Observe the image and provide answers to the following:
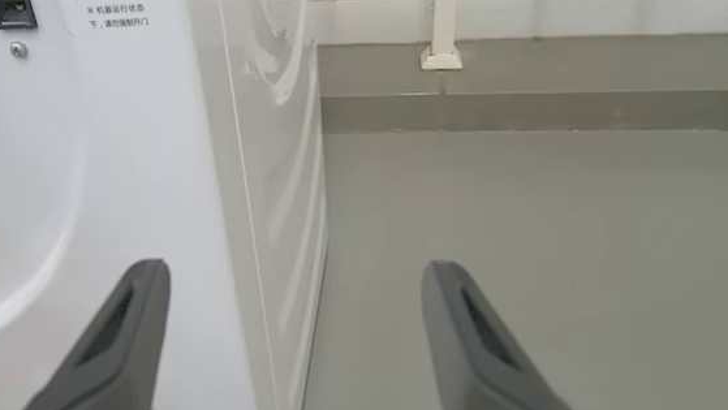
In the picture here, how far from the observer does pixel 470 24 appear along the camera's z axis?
134.8cm

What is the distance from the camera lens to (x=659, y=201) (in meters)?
0.996

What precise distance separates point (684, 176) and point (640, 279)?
285 mm

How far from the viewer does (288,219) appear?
1.807 feet

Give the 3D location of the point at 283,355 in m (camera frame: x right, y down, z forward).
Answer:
(-0.068, 0.126, 0.524)

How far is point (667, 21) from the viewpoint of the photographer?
135.3cm

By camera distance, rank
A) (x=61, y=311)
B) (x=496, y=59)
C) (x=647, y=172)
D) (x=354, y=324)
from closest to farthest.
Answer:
(x=61, y=311) < (x=354, y=324) < (x=647, y=172) < (x=496, y=59)

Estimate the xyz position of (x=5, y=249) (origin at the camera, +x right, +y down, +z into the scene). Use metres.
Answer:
(-0.236, 0.029, 0.392)

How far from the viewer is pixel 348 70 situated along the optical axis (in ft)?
4.157

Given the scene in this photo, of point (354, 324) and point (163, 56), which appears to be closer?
point (163, 56)

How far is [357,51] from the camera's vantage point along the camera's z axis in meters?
1.338

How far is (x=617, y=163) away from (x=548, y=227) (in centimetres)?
22.2

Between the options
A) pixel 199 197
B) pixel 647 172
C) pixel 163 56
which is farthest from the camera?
pixel 647 172

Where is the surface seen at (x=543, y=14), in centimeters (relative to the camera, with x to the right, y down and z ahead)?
(34.8, -37.6, 134.0)

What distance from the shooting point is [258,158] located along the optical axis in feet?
1.387

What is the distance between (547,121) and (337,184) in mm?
398

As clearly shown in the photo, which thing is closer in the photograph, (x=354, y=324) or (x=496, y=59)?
(x=354, y=324)

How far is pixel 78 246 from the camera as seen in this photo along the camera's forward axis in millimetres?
366

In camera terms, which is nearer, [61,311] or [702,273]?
[61,311]

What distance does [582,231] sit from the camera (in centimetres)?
93.9

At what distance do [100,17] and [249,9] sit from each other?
0.122 meters

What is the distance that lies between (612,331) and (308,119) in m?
0.429

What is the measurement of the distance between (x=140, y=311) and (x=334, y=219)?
2.930 feet
